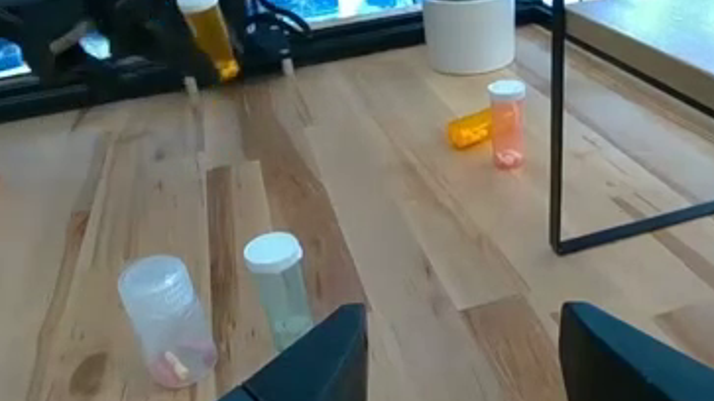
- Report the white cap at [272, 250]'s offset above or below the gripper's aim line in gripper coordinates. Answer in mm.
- Down: 69 millimetres.
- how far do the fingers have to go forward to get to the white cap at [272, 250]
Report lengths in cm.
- 19.2 centimetres.
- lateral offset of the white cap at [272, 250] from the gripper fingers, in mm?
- Left: 81 millimetres.
